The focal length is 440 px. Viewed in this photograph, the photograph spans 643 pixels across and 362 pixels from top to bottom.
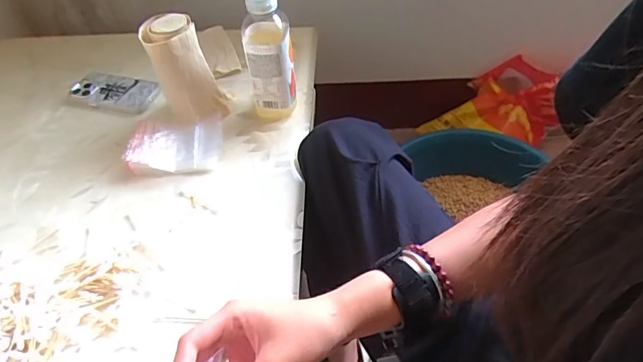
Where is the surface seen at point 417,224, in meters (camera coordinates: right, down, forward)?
(0.108, 0.049, 0.509)

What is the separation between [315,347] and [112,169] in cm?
43.3

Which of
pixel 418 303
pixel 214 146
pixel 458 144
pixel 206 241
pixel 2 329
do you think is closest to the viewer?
pixel 418 303

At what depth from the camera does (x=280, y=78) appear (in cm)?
60.7

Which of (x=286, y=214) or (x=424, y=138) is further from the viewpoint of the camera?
(x=424, y=138)

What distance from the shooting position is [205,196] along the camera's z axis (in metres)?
0.569

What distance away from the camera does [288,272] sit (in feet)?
1.646

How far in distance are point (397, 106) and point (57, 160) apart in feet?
2.443

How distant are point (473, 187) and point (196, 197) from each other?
641mm

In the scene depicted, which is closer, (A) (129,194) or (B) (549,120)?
(A) (129,194)

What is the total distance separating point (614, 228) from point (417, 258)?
0.183 metres

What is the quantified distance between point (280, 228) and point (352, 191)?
0.099 metres

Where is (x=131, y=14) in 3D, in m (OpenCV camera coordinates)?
(-0.389, -0.339, 0.900)

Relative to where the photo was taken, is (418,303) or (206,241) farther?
(206,241)

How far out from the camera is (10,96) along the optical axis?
0.716 meters

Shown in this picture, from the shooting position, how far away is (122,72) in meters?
0.731

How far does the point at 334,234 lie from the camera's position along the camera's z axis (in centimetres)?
52.1

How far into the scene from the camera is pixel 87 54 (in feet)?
2.471

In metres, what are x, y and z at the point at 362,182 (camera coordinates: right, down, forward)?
(0.047, 0.002, 0.526)

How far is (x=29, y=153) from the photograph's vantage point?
24.84 inches

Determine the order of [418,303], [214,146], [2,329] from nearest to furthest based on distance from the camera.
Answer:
[418,303] < [2,329] < [214,146]

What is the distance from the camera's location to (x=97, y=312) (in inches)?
18.33

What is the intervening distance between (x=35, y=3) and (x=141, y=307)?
793 mm
